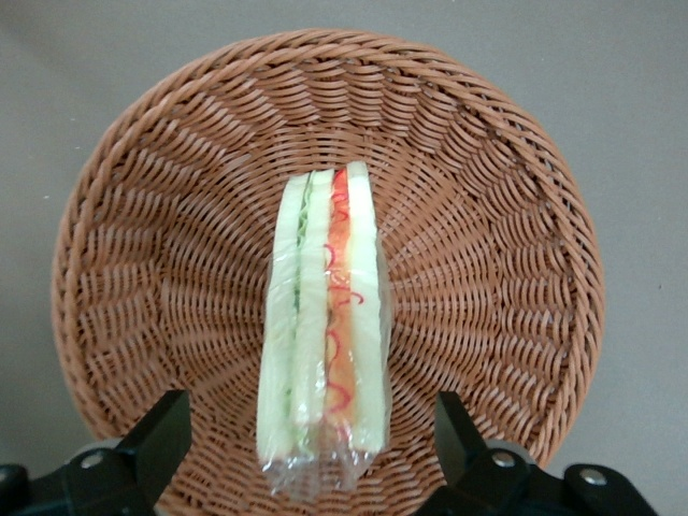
distance the sandwich near column 323, row 323 and the basket near column 151, row 269
Measure in inches.
Answer:
5.8
how much farther is the basket near column 151, row 269 compared to the sandwich near column 323, row 323
Measure in inches.
Answer:
3.7
Guess how far the spot at column 378, row 168 is from the lens. Measure in inches.
Answer:
9.8
Estimate the distance from the camera to the spot at column 363, row 328. Measure in inches.
Answer:
6.6
Does the gap between the lens and the spot at column 79, row 235 exceed 19 in? (Y/N)
Answer:
N
How far away does the spot at column 660, row 28 sit from the point where this was shot in inches?
Answer:
9.9
Is distance camera to the spot at column 552, row 254 smaller than 5 in? (Y/N)
Answer:
N
Please compare the spot at column 393, row 285 and the spot at column 602, row 487 and say which is nearer to the camera.
Answer:
spot at column 602, row 487
